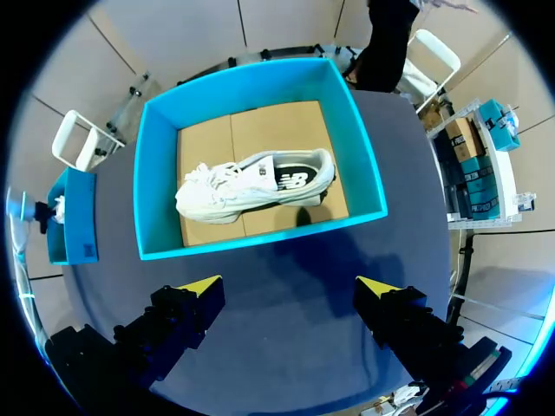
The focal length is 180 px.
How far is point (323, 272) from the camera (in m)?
0.353
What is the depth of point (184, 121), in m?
0.336
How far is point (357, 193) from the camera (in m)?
0.300
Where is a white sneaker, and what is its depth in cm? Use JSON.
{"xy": [251, 187], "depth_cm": 25.0}
